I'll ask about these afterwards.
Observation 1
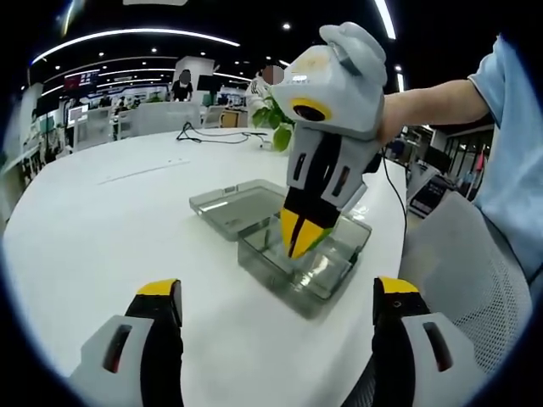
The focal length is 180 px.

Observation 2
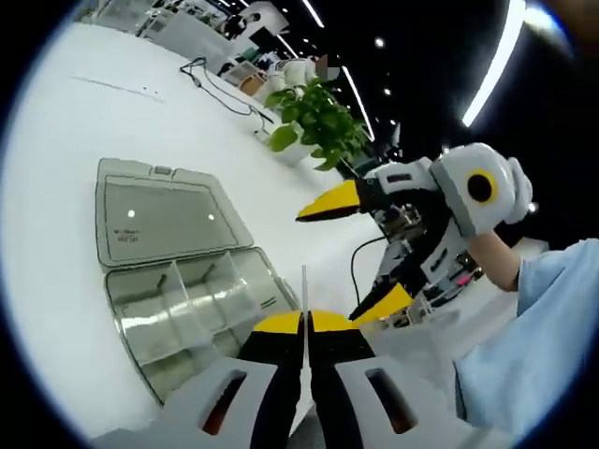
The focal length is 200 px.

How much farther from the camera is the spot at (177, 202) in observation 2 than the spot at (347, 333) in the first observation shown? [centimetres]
3.8
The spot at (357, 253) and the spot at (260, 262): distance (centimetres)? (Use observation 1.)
11.6
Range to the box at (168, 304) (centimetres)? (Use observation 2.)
12.9
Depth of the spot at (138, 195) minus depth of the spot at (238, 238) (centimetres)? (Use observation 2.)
-7.5
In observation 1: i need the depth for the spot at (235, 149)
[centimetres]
66.1
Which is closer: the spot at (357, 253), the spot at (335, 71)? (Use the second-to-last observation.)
spot at (335, 71)
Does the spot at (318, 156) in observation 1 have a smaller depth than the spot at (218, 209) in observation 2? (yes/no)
Yes.
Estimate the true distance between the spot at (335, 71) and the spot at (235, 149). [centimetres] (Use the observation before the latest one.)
62.7
